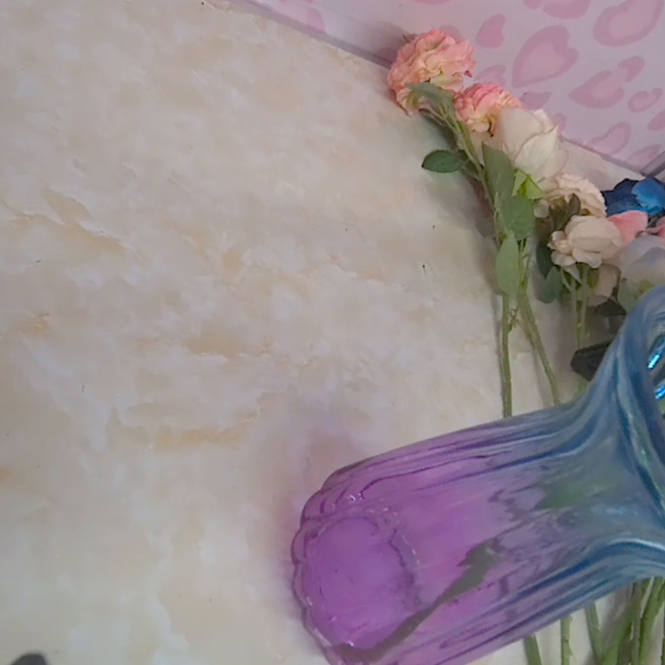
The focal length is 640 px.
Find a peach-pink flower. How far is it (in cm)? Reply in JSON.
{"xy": [434, 57], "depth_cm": 54.4}
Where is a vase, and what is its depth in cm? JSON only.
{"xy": [479, 531], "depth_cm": 24.5}
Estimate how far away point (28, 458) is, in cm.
29.0
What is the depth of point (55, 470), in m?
0.294
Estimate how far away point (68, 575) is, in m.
0.278
